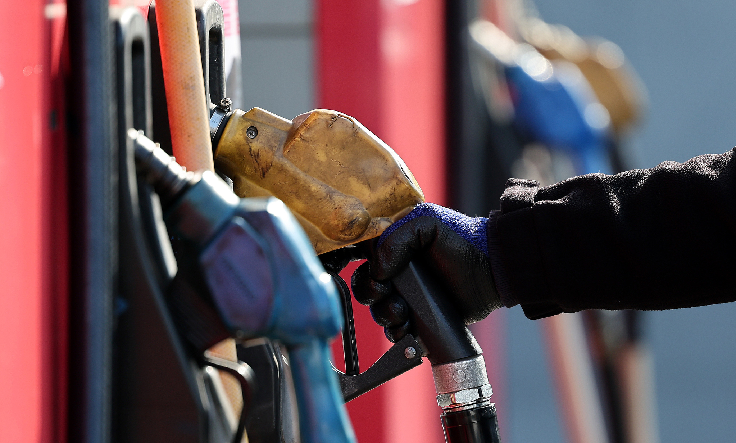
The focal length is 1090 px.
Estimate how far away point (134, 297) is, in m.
0.58
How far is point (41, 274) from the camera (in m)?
0.57
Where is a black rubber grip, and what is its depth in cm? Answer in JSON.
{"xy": [434, 316], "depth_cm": 77.4}
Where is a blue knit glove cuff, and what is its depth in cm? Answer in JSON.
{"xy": [452, 221], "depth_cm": 83.6}
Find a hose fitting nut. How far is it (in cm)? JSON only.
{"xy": [464, 396], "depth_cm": 75.4}
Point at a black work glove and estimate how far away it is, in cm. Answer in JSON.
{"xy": [441, 257], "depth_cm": 83.7}
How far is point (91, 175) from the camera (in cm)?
57.4
